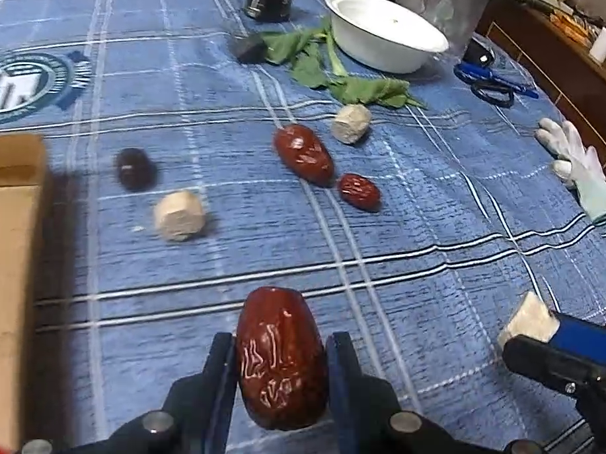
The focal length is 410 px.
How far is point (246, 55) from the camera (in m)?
0.349
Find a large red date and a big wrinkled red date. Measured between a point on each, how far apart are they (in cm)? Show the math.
Large red date: at (303, 154), depth: about 26.2 cm
Big wrinkled red date: at (281, 357), depth: about 10.4 cm
Gap in the image plane: about 8.9 cm
Depth gap = 26.2 - 10.4 = 15.8 cm
Total distance = sqrt(gap in the image plane^2 + depth gap^2) = sqrt(8.9^2 + 15.8^2) = 18.1 cm
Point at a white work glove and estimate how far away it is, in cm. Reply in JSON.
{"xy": [580, 168], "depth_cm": 34.9}
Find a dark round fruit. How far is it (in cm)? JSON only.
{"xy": [135, 168], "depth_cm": 23.0}
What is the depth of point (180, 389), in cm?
9.2
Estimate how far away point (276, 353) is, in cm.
10.5
